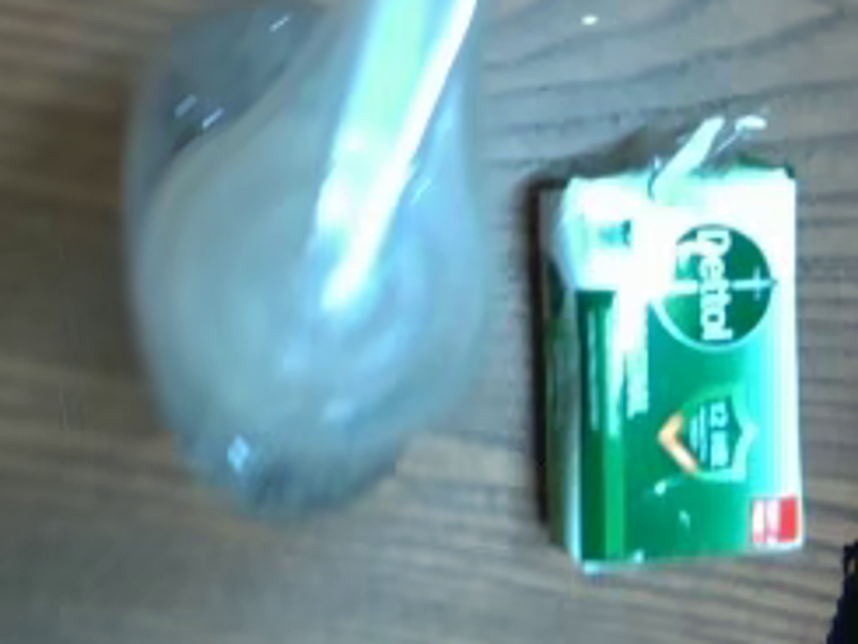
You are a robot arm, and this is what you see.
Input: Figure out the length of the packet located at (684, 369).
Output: Approximately 9.1 centimeters.
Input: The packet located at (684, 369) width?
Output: Approximately 5.7 centimeters.
